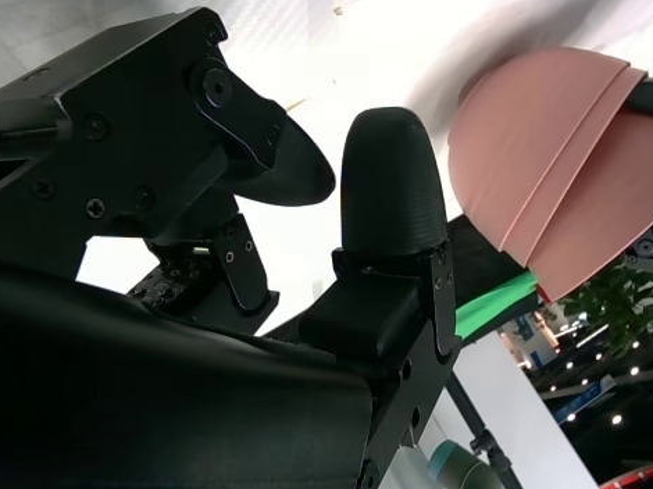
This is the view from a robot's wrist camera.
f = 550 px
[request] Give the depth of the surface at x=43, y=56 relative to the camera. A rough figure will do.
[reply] Roughly 13 cm from the viewpoint.
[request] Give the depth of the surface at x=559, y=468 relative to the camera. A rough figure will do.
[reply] Roughly 145 cm from the viewpoint.
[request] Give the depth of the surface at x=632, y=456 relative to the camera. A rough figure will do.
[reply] Roughly 322 cm from the viewpoint.
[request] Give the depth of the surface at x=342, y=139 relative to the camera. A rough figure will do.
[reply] Roughly 28 cm from the viewpoint.
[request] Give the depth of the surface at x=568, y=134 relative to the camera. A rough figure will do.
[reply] Roughly 26 cm from the viewpoint.
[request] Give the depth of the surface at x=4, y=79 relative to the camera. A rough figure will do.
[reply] Roughly 14 cm from the viewpoint.
